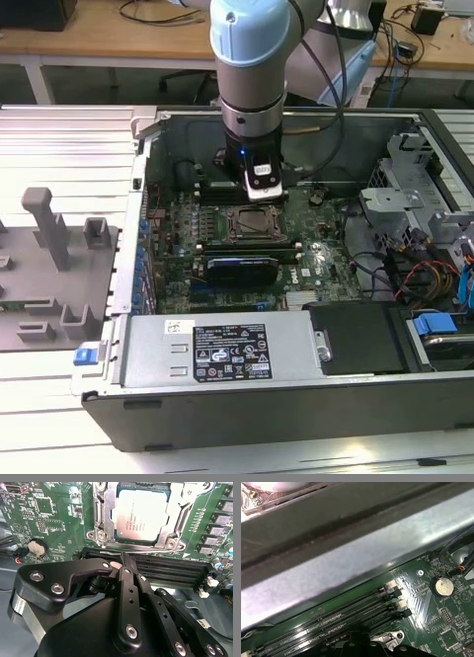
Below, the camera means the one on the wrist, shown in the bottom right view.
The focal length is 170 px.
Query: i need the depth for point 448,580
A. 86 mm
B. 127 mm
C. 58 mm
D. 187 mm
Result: D. 187 mm
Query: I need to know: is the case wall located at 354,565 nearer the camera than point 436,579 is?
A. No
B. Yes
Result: B. Yes
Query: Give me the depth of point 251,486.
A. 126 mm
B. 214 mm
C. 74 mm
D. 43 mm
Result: B. 214 mm
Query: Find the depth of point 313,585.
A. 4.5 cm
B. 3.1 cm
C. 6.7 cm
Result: B. 3.1 cm
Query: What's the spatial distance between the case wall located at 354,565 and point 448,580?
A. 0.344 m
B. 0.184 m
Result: B. 0.184 m
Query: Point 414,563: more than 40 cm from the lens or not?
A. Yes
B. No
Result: B. No
